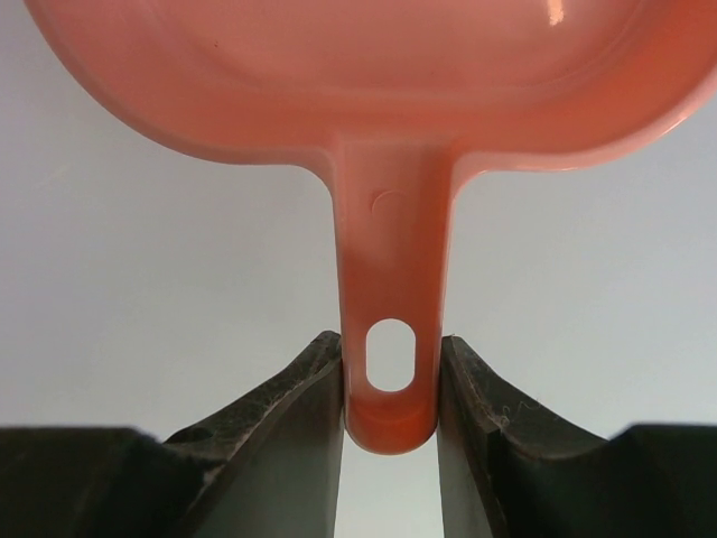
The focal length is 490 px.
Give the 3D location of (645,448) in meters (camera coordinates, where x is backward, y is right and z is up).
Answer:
(-0.031, 0.019, -0.012)

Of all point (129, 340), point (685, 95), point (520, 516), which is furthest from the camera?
point (129, 340)

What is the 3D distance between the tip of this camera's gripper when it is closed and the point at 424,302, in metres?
0.039

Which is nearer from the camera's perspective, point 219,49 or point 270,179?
point 219,49

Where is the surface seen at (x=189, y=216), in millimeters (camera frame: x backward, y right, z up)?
(-217, -72, 23)

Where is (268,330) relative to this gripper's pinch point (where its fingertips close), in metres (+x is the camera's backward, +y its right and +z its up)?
(-0.080, -0.051, -0.010)

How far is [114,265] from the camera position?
22.4 cm

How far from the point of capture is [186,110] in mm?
106

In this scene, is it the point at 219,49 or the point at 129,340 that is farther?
the point at 129,340

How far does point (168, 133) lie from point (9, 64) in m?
0.161

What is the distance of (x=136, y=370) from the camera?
24.1cm

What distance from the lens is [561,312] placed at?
0.214 m

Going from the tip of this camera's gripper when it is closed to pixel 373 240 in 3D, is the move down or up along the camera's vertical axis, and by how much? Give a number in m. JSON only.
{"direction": "up", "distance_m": 0.024}

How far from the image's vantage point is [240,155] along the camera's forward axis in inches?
4.01

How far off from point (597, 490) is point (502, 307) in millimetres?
193

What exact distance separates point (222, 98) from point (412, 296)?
62 mm

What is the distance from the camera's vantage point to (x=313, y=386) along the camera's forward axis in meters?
0.092

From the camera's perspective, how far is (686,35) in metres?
0.095

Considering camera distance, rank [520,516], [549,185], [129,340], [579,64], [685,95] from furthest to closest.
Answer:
1. [129,340]
2. [549,185]
3. [579,64]
4. [685,95]
5. [520,516]

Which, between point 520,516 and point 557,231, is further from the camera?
point 557,231

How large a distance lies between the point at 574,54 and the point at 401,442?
104 mm

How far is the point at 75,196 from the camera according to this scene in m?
0.219

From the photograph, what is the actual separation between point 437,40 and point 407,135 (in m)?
0.032

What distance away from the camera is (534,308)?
0.704 ft

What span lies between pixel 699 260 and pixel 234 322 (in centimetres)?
21.2

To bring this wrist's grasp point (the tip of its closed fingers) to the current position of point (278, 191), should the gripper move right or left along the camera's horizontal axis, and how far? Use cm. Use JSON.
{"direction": "left", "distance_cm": 4.3}

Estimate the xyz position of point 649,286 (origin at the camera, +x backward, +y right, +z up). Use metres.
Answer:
(-0.208, 0.131, -0.008)
